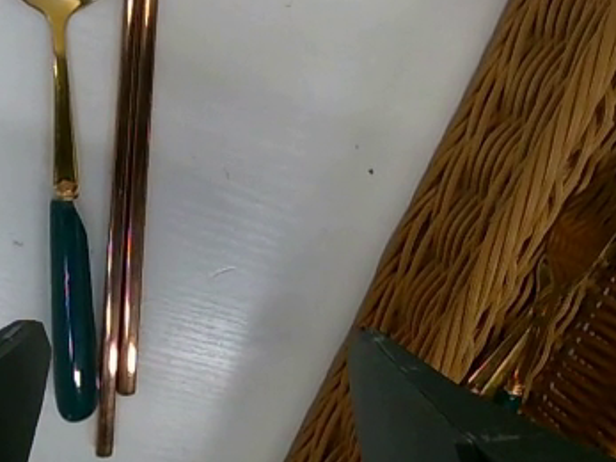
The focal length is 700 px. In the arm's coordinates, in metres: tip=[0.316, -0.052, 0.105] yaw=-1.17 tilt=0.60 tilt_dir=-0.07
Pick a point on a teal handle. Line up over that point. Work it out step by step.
Teal handle: pixel (71, 292)
Spot straight below the gripper: (120, 221)
Error right in the image ≈ -0.018 m
Error up in the image ≈ -0.022 m
Image right, in the arm's axes = (cos(yaw), sin(yaw)) = (cos(-1.17), sin(-1.17)) = (0.390, -0.921)
Image up, in the arm's axes = (-sin(yaw), cos(yaw)) = (0.921, 0.390)
Move = error right · image right + error up · image up = -0.018 · (0.390, -0.921) + (-0.022) · (0.921, 0.390) = (-0.027, 0.008) m
Target = tip + move = (0.316, -0.052) + (-0.027, 0.008) = (0.289, -0.044) m
Length of the move = √((-0.027)² + 0.008²) = 0.028 m
Lined up before moving (within 0.02 m)? 0.028 ≥ 0.02, so no
